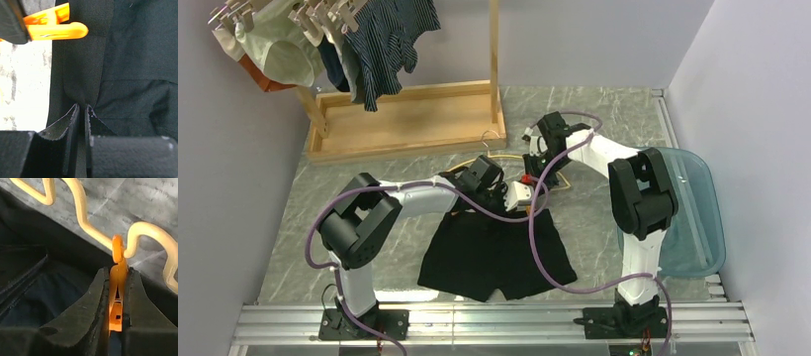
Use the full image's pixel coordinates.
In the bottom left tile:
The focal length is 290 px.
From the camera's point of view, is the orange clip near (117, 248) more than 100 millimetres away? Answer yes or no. yes
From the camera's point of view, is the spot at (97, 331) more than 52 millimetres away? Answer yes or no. yes
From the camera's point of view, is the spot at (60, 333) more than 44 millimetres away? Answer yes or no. yes
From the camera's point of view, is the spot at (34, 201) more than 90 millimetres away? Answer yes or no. yes
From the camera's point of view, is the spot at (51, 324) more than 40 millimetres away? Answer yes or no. yes
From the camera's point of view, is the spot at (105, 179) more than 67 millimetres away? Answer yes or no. yes
